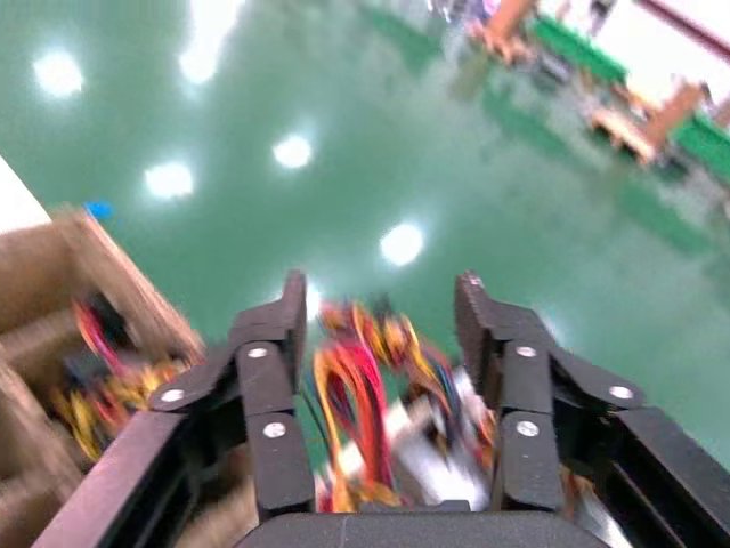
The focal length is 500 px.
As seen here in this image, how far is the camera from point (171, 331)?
34.6 centimetres

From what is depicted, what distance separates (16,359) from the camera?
12.33 inches

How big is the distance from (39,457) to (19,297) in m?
0.141

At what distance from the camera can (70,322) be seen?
33.6 cm

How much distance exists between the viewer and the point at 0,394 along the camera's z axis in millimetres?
293

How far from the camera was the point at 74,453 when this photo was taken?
0.281 metres

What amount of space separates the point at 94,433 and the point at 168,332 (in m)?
0.095

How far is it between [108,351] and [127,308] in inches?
1.74

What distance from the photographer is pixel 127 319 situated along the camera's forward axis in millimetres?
365

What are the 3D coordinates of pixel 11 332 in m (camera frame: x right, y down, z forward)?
(-0.282, 0.047, 0.384)

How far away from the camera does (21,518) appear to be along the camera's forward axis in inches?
10.30

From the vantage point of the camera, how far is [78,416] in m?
0.263

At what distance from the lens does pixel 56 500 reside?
0.901 ft

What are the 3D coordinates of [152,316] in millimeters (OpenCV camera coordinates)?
(-154, 31, 353)

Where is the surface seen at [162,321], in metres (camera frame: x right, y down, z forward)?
(-0.144, 0.034, 0.349)
